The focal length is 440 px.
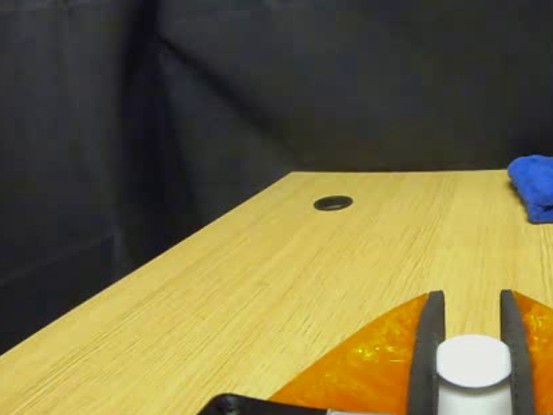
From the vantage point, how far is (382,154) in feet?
2.324

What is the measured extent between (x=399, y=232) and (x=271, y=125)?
39.2 cm

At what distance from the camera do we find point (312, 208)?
0.634 meters

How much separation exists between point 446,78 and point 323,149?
27.2 centimetres

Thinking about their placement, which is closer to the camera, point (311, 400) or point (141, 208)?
point (311, 400)

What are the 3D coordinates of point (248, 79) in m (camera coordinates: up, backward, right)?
(0.256, -0.762, -0.061)

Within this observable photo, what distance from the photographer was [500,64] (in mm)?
519

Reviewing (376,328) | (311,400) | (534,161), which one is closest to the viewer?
(311,400)

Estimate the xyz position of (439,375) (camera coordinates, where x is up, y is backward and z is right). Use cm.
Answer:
(-5.5, -10.5, 3.8)

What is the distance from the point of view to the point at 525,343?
0.103 metres

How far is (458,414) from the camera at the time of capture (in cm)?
9.3

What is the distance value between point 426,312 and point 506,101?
54.6cm

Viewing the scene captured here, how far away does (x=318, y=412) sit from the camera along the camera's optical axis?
87mm

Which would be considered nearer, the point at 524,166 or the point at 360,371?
the point at 360,371

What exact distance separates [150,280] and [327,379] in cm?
41.3

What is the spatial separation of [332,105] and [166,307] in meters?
0.474

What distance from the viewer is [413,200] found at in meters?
0.588

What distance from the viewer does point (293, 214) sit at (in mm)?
620

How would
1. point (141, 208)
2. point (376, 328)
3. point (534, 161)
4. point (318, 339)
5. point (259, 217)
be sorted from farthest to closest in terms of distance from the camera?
1. point (141, 208)
2. point (259, 217)
3. point (534, 161)
4. point (318, 339)
5. point (376, 328)

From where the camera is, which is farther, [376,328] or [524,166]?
[524,166]

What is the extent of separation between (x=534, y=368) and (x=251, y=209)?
23.31 inches

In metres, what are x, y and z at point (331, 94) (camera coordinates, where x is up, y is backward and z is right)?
(0.215, -0.699, 0.089)

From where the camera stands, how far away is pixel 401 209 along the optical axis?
564 mm
